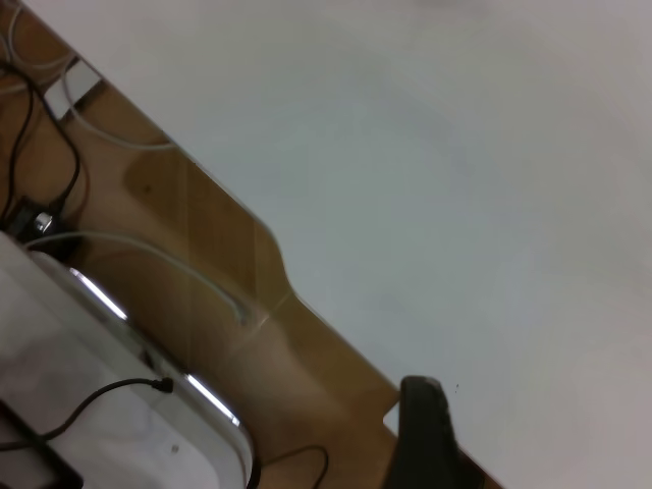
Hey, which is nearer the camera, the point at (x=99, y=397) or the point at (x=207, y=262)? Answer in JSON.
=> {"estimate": "point at (x=99, y=397)"}
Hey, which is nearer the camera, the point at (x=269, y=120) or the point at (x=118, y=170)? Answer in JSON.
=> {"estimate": "point at (x=269, y=120)"}
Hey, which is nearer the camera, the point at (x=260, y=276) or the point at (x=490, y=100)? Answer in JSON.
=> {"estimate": "point at (x=490, y=100)"}
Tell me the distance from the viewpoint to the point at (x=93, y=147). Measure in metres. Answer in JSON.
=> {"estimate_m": 1.35}
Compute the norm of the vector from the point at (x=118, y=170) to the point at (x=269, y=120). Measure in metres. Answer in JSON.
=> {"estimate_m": 0.93}
